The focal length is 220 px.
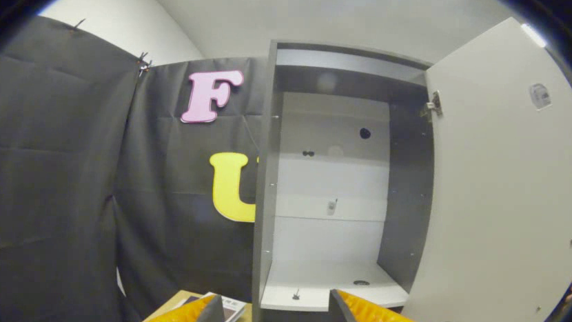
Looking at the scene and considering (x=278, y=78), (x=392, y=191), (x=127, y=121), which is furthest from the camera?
(x=127, y=121)

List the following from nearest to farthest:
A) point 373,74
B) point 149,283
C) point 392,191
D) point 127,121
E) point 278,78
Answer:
point 373,74 → point 278,78 → point 392,191 → point 149,283 → point 127,121

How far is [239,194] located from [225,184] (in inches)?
3.12

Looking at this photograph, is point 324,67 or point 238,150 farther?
point 238,150

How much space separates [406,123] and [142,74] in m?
1.379

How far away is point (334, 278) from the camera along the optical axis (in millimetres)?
501

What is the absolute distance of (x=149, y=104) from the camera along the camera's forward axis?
3.218ft

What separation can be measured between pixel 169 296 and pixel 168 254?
0.257 meters

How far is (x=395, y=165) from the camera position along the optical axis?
60.5 centimetres

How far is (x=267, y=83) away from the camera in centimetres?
40.5

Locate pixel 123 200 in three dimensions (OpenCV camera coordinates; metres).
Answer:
(-0.783, 0.187, 0.830)

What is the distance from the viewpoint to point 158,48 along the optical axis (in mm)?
1602

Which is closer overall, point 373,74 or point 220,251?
point 373,74

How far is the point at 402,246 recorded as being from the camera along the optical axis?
18.67 inches

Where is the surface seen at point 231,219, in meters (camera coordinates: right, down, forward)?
(-0.216, 0.262, 0.827)

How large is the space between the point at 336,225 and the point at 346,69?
496mm

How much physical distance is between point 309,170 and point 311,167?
0.54 inches

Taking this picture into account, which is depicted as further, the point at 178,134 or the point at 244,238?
the point at 178,134

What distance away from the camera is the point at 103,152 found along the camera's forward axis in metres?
0.771

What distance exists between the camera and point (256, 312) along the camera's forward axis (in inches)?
13.51

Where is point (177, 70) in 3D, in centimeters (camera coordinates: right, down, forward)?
(-59.9, -61.2, 105.3)

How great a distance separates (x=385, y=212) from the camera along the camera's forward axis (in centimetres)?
63.1

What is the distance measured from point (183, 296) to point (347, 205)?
86.0 centimetres
